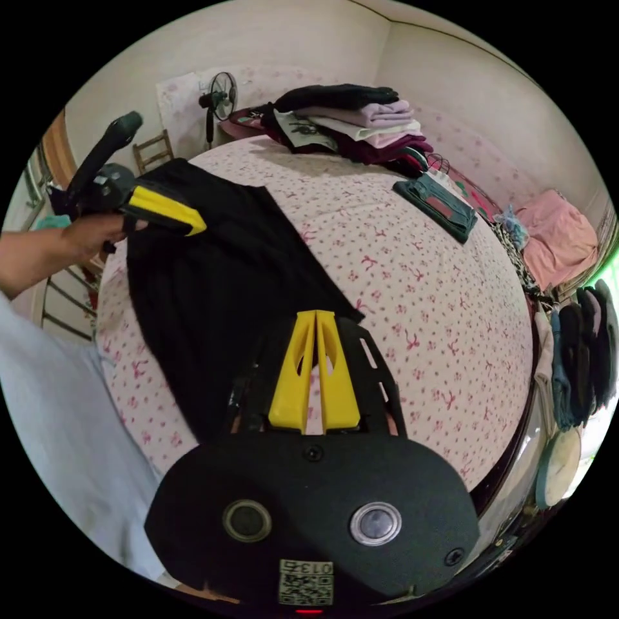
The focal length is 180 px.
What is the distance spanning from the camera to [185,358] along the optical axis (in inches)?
7.14

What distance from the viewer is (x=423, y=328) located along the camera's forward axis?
0.25m

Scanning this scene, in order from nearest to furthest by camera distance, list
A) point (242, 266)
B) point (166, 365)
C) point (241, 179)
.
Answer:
point (166, 365)
point (242, 266)
point (241, 179)

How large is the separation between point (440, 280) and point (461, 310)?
0.07 meters

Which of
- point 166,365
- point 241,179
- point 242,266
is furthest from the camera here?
point 241,179

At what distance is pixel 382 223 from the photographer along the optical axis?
33.6 cm

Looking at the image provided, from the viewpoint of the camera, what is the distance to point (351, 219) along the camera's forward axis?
12.79 inches

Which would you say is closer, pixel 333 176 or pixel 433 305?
pixel 433 305

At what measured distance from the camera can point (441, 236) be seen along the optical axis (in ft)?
1.19

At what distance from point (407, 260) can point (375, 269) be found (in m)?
0.08

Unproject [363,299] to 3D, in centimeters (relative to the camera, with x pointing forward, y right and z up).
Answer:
(25.2, 7.6, 1.9)

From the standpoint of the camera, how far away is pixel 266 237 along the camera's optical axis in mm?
262

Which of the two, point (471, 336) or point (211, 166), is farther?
point (211, 166)

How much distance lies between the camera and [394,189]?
41.4cm

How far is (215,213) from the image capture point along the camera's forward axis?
0.897 feet

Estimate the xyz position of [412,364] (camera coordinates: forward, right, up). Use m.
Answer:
(0.221, 0.142, -0.072)

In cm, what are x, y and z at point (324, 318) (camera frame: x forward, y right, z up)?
(11.0, 0.8, -0.3)

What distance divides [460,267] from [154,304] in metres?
0.59

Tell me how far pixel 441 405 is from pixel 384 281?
21.0 centimetres

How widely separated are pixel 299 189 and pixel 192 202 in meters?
0.24

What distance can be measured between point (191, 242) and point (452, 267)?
0.52 metres

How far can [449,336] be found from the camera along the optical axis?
0.812 feet

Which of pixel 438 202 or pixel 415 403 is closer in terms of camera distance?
pixel 415 403
